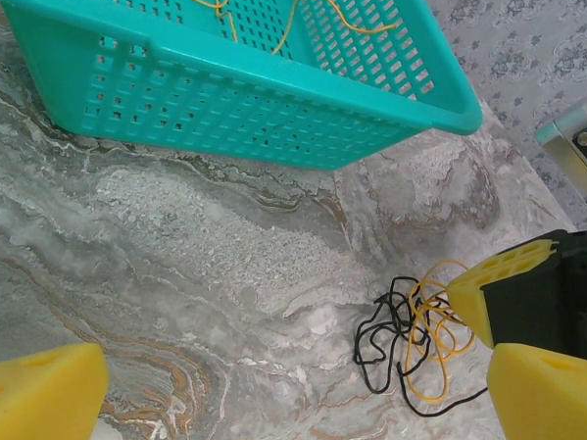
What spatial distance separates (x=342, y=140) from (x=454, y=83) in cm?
8.1

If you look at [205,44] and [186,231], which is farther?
[186,231]

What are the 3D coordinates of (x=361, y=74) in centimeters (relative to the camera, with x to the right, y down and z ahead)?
(5.3, -11.3, 30.0)

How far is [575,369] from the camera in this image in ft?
0.245

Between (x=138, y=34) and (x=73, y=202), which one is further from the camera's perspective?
(x=73, y=202)

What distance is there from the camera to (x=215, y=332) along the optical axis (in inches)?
7.74

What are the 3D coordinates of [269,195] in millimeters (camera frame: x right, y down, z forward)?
(-16, -16, 258)

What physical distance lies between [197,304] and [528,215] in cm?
41.5

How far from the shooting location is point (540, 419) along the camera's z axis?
0.248 ft

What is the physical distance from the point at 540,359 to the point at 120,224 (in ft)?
0.608

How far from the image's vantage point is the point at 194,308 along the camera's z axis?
197mm

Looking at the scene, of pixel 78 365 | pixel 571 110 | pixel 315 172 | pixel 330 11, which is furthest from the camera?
pixel 330 11

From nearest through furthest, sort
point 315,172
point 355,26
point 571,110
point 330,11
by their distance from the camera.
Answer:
point 571,110 < point 315,172 < point 355,26 < point 330,11

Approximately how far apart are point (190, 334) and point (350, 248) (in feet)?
0.427

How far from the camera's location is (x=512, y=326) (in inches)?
7.55

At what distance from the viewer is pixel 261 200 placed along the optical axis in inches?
9.96

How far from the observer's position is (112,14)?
0.118 m

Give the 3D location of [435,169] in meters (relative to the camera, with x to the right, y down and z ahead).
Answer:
(0.144, -0.051, 0.389)

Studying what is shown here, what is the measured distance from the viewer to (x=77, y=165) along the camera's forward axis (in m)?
0.200

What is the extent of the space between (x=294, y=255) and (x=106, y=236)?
11.0 cm

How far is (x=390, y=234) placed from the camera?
0.999 ft

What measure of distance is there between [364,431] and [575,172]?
0.168 meters

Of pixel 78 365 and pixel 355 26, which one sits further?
pixel 355 26
